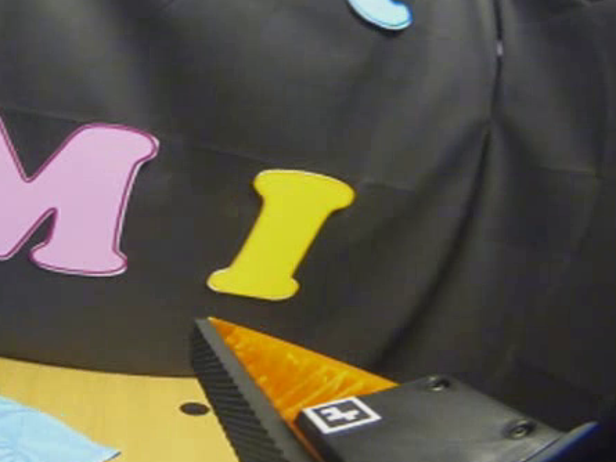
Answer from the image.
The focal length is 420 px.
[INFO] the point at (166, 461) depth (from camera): 61 centimeters
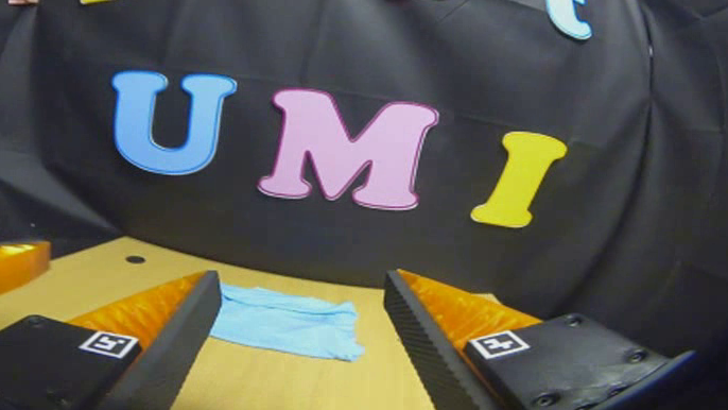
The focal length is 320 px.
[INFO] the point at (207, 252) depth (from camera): 89 centimeters
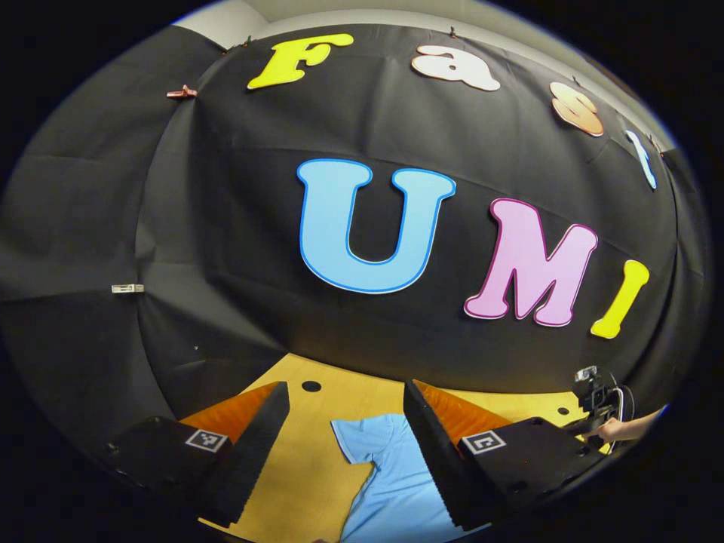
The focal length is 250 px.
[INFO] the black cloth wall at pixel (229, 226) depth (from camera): 55 centimeters
